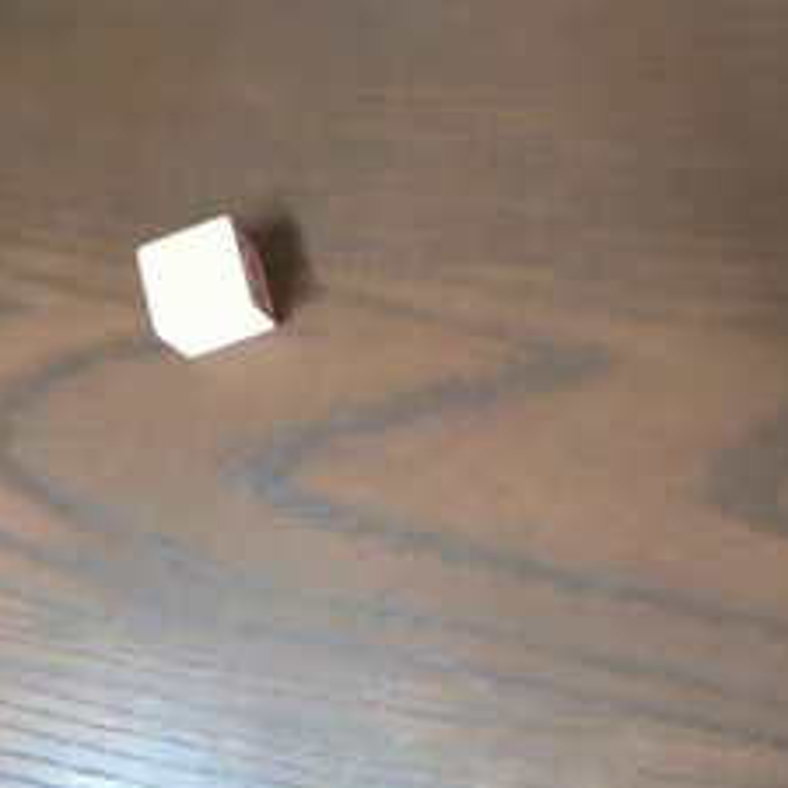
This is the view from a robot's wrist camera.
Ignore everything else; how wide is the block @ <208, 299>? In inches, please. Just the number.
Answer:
1.3
